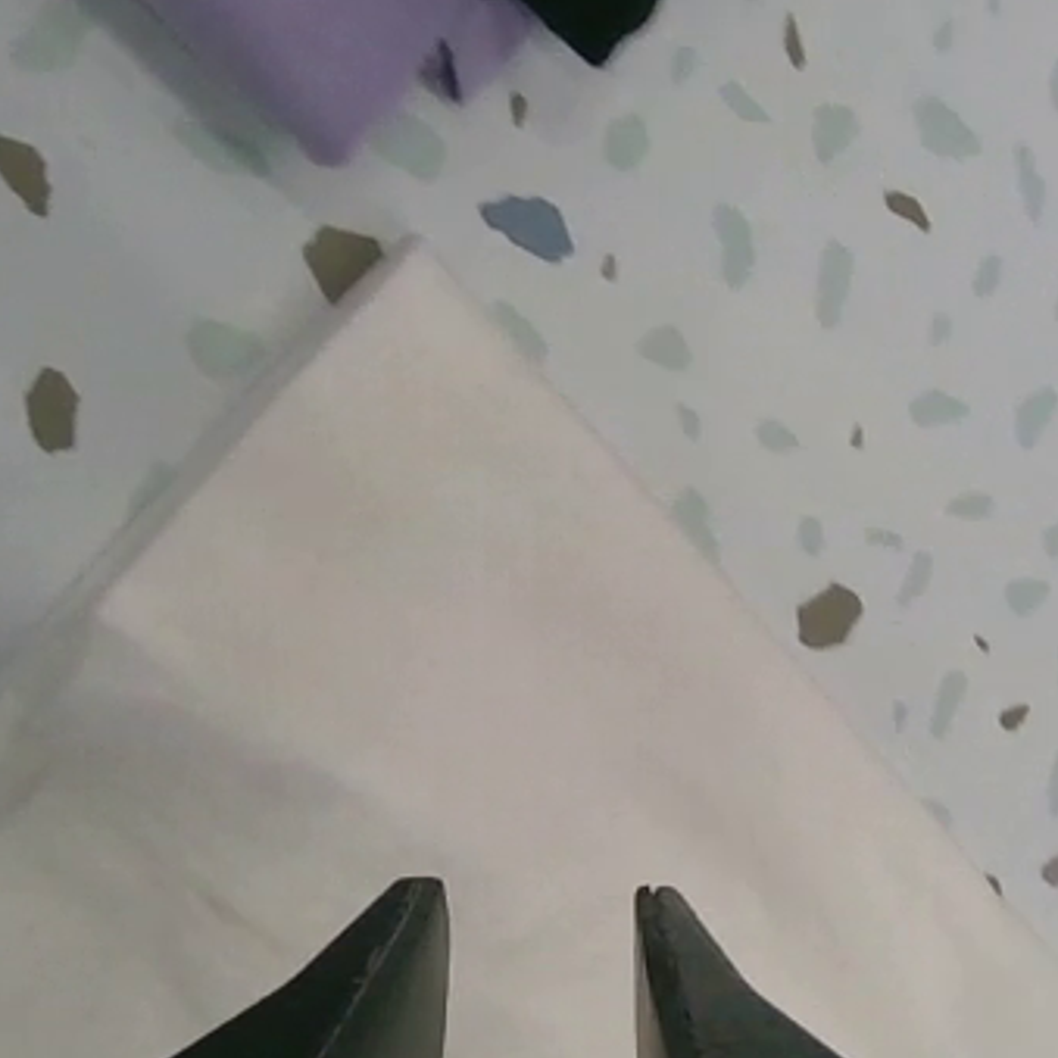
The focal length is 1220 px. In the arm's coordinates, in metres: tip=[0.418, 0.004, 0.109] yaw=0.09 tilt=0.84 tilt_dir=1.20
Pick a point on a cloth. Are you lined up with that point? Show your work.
Cloth: at (413, 641)
Spot straight below the gripper: (329, 779)
Offset right in the picture ~ 0.017 m
Offset up in the picture ~ 0.027 m
Picture right, in the arm's axes = (cos(yaw), sin(yaw)) = (cos(0.09), sin(0.09)) = (0.996, 0.090)
Picture up, in the arm's axes = (-sin(yaw), cos(yaw)) = (-0.090, 0.996)
Move = offset right * picture right + offset up * picture up = 0.017 * (0.996, 0.090) + 0.027 * (-0.090, 0.996) = (0.015, 0.028) m
Goal = tip + move = (0.418, 0.004) + (0.015, 0.028) = (0.433, 0.032) m
Distance to move = sqrt(0.015**2 + 0.028**2) = 0.032 m
Lined up (within 0.02 m)? 0.032 >= 0.02, so no
